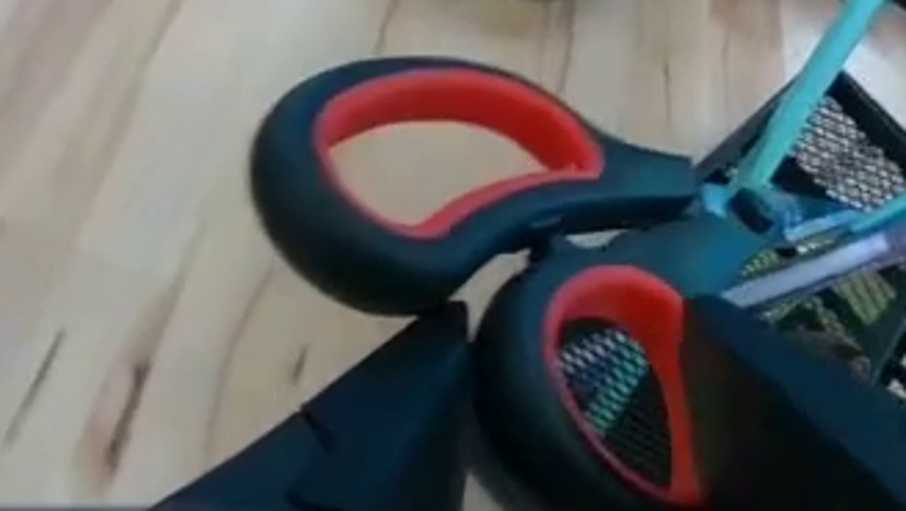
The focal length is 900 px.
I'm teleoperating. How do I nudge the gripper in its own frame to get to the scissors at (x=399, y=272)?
left: 0.8 in; up: 0.5 in; back: 0.4 in

